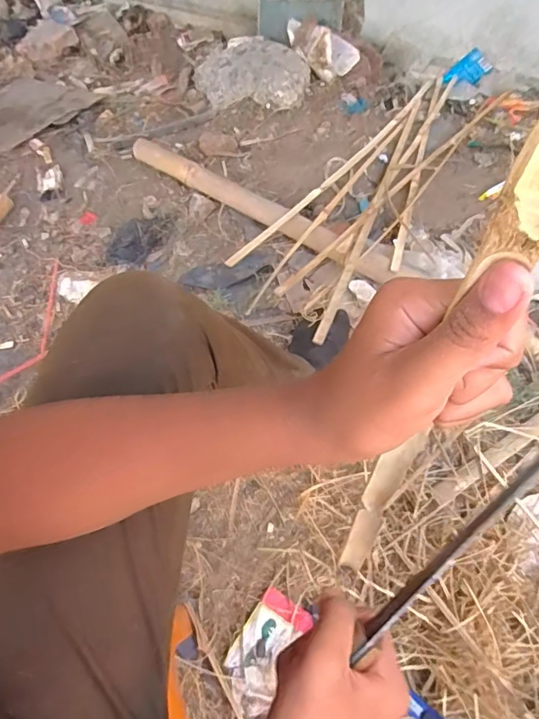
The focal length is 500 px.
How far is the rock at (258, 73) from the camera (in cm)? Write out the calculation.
Edge pixels: (193, 74), (310, 75)
Physical size ≈ 29.4 cm
Size in pixels = √((310 − 193)² + (75 − 74)²) = 117 px
Depth = focal length × physical size ÷ size in pixels = 500 × 29.4 ÷ 117 = 125.6 cm
